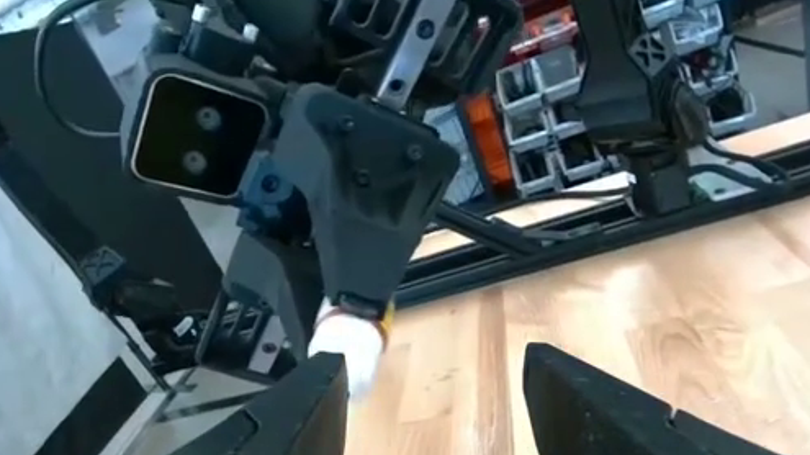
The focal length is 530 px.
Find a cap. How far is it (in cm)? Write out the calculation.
Pixel: (351, 339)
Edge pixels: (312, 333), (381, 355)
Size in pixels = √((381 - 312)² + (355 - 333)²) = 72 px
True size ≈ 1.8 cm
Depth = focal length × true size / size in pixels = 530 × 1.8 / 72 = 13.2 cm
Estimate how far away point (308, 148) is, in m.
0.16
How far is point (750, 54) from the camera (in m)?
2.65
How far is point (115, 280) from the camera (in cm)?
61.1
